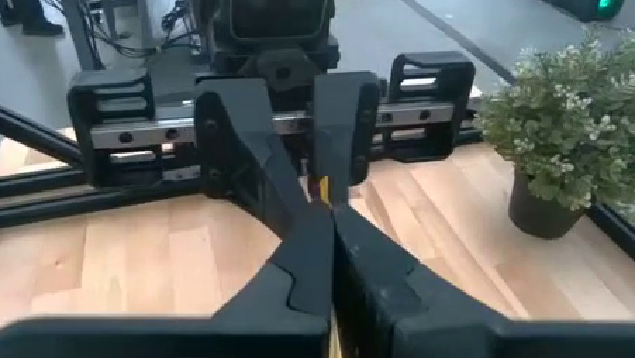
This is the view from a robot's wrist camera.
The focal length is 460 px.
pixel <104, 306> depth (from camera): 17 inches
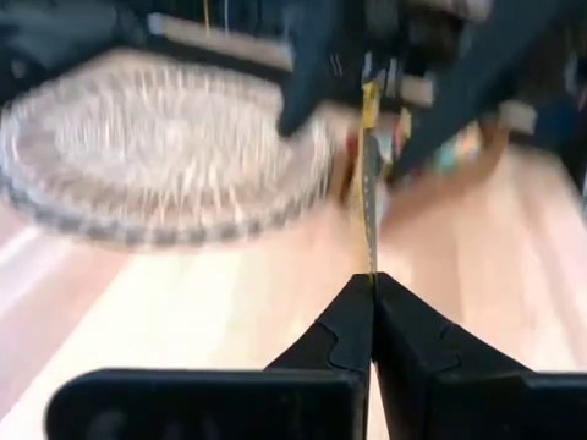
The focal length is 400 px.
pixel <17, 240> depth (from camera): 13 inches
